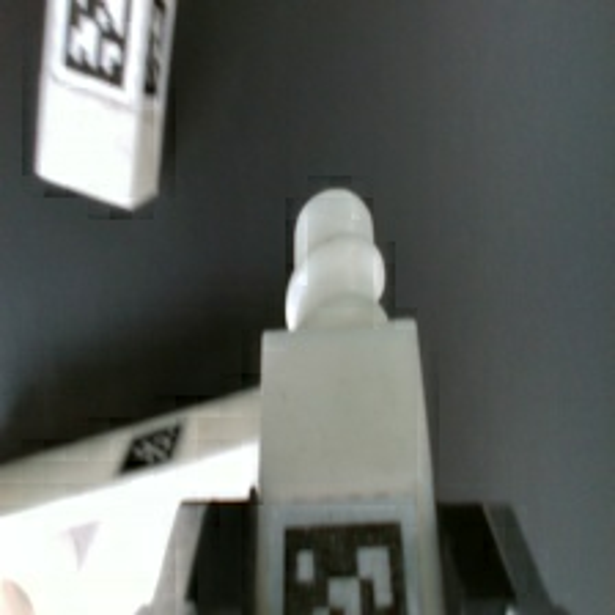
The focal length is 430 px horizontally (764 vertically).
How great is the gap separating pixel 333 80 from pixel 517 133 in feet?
0.25

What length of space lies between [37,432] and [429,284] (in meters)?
0.17

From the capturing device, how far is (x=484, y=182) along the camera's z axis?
0.594 feet

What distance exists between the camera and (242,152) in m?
0.17

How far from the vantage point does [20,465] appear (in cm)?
17.8

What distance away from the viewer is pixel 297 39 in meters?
0.17

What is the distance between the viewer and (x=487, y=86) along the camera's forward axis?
0.18 metres

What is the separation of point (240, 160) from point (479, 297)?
0.348 feet

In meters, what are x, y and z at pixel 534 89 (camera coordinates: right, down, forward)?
(0.091, -0.049, 0.178)

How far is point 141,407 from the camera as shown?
0.598 feet

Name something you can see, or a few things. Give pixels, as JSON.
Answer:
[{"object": "leg", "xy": [350, 413]}]

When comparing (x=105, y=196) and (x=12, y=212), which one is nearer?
(x=105, y=196)

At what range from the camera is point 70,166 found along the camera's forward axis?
0.14m

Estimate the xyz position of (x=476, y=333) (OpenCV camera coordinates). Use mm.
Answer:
(71, 8, 189)

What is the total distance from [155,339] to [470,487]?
14.4 centimetres

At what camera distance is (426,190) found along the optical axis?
0.18m

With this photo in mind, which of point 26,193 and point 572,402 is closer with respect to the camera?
point 26,193

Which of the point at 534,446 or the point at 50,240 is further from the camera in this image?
the point at 534,446
